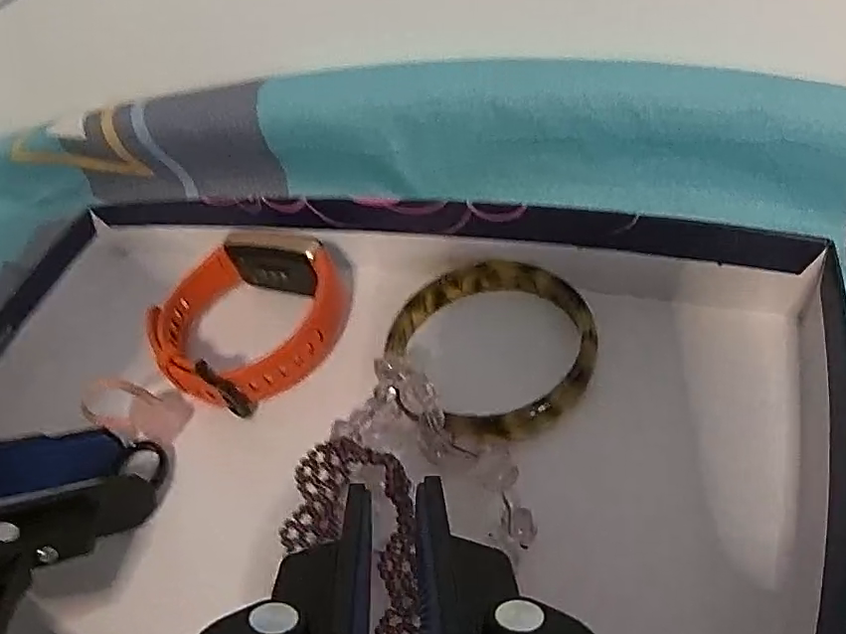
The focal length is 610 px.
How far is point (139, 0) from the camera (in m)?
0.257
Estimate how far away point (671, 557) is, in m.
0.125
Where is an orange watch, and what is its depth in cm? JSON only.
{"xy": [284, 263], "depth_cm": 20.2}
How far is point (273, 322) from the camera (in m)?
0.210
